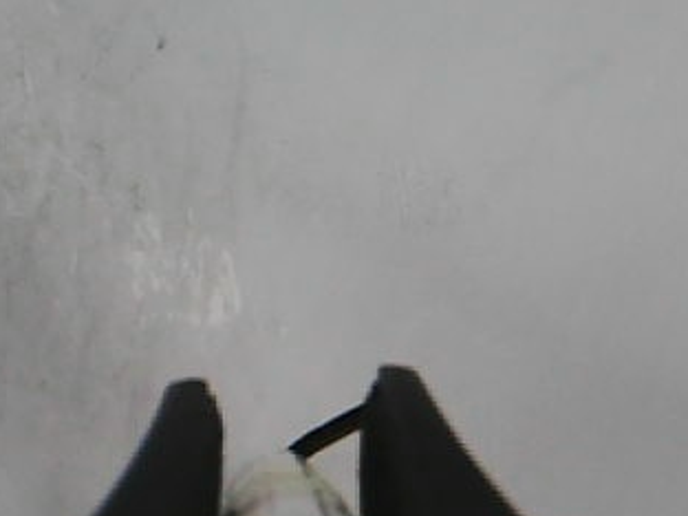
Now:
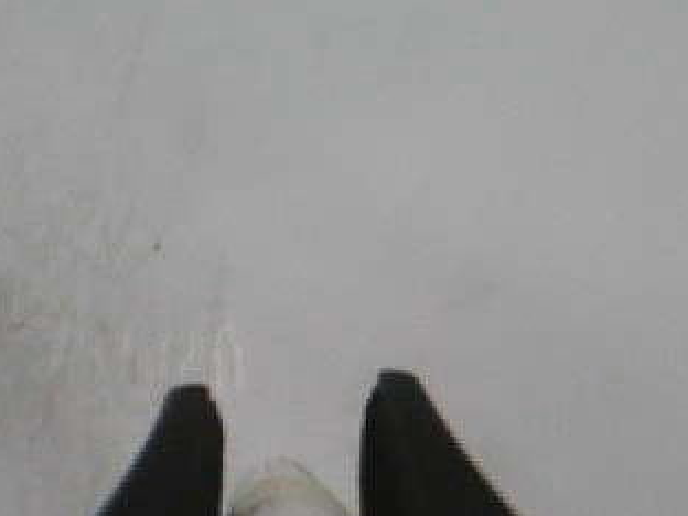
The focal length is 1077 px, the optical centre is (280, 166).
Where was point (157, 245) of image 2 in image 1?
[163, 43]
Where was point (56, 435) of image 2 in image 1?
[39, 283]
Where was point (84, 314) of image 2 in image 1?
[72, 133]
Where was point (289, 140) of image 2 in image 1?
out of view
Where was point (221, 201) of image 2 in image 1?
out of view
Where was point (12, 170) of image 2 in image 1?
out of view
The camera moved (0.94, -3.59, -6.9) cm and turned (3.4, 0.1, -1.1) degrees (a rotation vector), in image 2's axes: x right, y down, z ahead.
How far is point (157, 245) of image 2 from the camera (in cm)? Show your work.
In image 1: (163, 43)
Lens distortion: small
With the camera's turn undone = (163, 43) rotated by (-3.4, -0.1, 1.1) degrees = (163, 105)
Parallax in y = 105 - 245 = -140 px
Pixels from centre = 105 - 166 = -61 px
Depth = (focal length * move down - pixels from centre * move ahead) / parallax = (1077 * (-3.59) - (-61) * (-6.9)) / (-140) = (-3866.43 - 420.9) / (-140) = -4287.33 / (-140) = 30.6 cm
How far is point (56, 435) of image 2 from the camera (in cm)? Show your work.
In image 1: (39, 283)
Lens distortion: small
With the camera's turn undone = (39, 283) rotated by (-3.4, -0.1, 1.1) degrees = (32, 343)
Parallax in y = 343 - 435 = -92 px
Pixels from centre = 343 - 166 = 177 px
Depth = (focal length * move down - pixels from centre * move ahead) / parallax = (1077 * (-3.59) - 177 * (-6.9)) / (-92) = (-3866.43 - (-1221.3)) / (-92) = -2645.13 / (-92) = 28.8 cm
